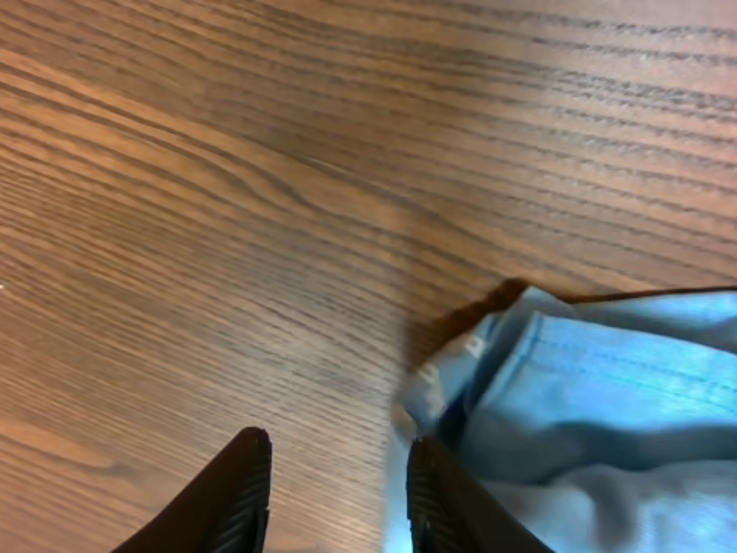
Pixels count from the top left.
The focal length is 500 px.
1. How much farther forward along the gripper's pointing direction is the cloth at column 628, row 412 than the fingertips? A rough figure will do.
Approx. 6 cm.
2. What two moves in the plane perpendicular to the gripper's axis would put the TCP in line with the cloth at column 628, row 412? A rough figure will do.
10 cm right and 4 cm down.
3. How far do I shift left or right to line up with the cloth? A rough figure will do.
10 cm right.
